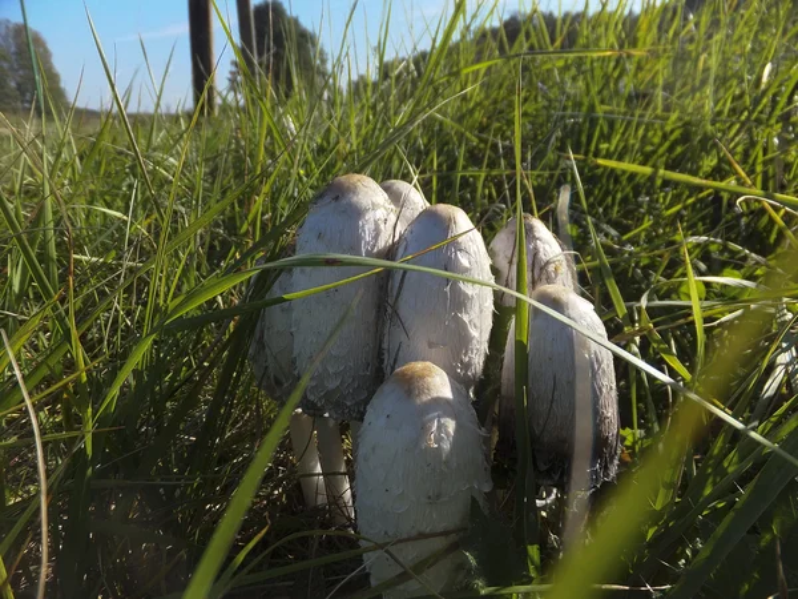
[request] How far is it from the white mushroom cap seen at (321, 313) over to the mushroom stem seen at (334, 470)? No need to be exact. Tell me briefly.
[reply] Roughly 9 cm.
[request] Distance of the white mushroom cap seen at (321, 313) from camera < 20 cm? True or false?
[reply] False
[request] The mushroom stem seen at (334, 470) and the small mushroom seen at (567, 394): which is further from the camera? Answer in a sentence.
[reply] The mushroom stem is the farther one.
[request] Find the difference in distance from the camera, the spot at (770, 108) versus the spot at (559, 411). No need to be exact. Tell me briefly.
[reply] Just about 24 cm.
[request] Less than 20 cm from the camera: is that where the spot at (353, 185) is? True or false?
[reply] False
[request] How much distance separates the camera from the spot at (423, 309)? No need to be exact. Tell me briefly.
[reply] Somewhere near 42 cm.
